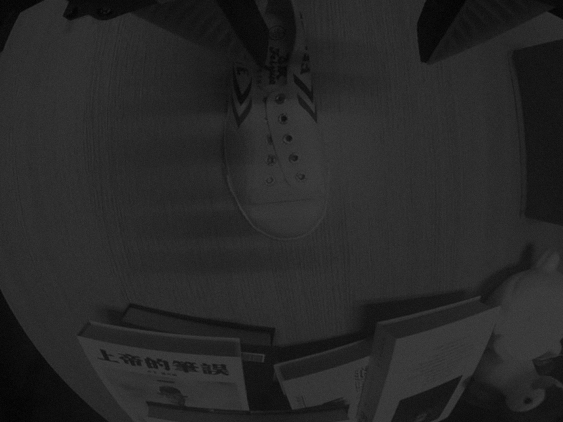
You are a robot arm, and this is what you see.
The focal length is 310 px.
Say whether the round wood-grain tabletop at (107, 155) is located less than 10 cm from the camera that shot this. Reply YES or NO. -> NO
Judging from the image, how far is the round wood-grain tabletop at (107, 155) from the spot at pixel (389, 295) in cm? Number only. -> 34.9
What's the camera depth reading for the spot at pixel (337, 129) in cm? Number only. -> 28.5
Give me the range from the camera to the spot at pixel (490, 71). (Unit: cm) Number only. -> 28.7
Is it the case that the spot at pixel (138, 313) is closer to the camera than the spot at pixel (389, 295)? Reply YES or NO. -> YES
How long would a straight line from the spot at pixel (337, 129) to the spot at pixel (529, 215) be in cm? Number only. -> 30.5
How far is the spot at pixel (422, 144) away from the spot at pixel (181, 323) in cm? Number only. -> 33.6
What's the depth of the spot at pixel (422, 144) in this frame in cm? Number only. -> 30.0
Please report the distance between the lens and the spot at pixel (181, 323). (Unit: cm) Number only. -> 29.7
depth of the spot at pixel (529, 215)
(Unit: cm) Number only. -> 32.9
